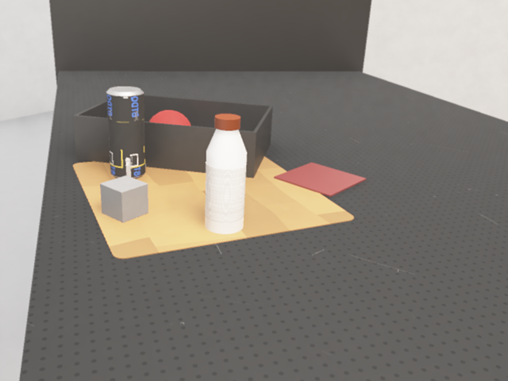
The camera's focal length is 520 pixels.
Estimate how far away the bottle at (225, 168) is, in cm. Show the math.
Actual size ≈ 14.6 cm
Opposite edges: (223, 233), (228, 114)
Size in pixels = √((228 − 223)² + (233 − 114)²) = 119 px
Depth = focal length × actual size / size in pixels = 520 × 14.6 / 119 = 63.8 cm
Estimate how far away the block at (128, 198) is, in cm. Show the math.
Actual size ≈ 5.9 cm
Opposite edges: (101, 200), (147, 197)
Size in pixels = √((147 − 101)² + (200 − 197)²) = 46 px
Depth = focal length × actual size / size in pixels = 520 × 5.9 / 46 = 66.7 cm
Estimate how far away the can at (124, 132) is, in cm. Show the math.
Actual size ≈ 5.1 cm
Opposite edges: (108, 133), (143, 132)
Size in pixels = √((143 − 108)² + (133 − 132)²) = 35 px
Depth = focal length × actual size / size in pixels = 520 × 5.1 / 35 = 75.8 cm
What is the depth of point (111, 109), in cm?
75.9
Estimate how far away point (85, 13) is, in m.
1.62
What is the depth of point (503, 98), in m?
3.43
